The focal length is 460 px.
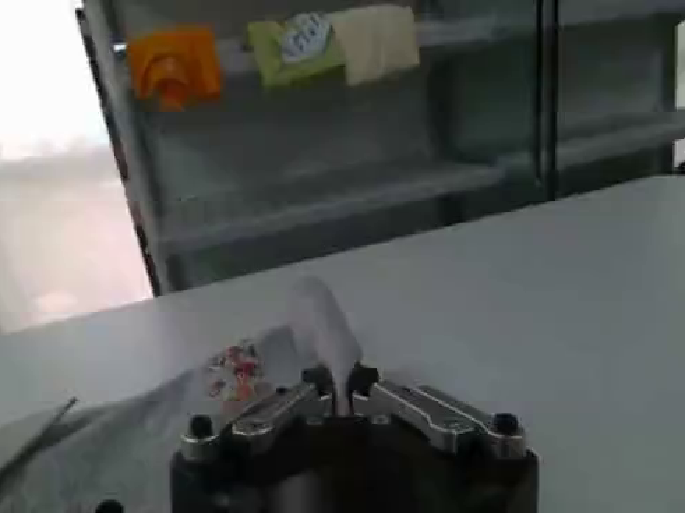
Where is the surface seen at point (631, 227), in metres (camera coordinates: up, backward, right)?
(0.033, -0.556, 0.333)

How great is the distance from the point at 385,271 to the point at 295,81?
640 mm

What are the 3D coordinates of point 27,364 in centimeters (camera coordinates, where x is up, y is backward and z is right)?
(-10.2, -41.1, -29.9)

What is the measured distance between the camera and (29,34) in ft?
4.266

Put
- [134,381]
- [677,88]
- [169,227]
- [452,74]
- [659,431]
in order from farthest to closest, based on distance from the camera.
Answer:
[677,88]
[452,74]
[169,227]
[134,381]
[659,431]

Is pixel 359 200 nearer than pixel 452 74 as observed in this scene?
Yes

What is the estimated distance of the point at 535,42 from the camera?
1093mm

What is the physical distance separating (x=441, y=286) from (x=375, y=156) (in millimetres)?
1118

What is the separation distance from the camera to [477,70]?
1470 mm

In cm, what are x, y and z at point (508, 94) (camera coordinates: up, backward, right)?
(52.2, -151.9, 53.0)

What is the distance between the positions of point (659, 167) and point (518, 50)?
0.883 metres

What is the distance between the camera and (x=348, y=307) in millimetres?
448

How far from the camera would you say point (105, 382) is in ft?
1.204

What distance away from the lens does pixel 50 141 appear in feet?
4.588

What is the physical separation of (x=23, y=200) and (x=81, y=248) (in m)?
0.236

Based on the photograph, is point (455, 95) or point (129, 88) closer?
point (129, 88)

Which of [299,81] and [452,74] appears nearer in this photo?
[299,81]

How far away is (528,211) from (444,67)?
38.09 inches

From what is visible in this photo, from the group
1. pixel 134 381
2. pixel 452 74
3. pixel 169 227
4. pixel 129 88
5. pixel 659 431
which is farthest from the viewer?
pixel 452 74

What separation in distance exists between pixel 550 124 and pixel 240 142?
0.835 meters

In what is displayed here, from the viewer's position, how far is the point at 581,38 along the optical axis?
167.5cm

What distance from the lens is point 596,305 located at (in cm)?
39.8

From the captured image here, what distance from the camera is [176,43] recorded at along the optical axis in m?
0.907
